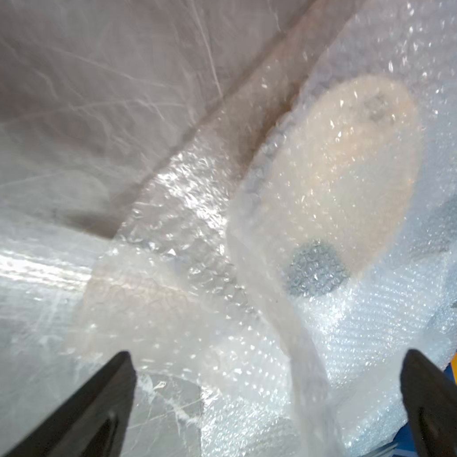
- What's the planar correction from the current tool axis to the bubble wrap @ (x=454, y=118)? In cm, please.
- 14.9 centimeters to the right; 3.5 centimeters up.
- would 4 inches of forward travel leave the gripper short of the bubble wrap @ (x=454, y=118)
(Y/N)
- Y.
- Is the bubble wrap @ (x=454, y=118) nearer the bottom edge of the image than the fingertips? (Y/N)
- N.
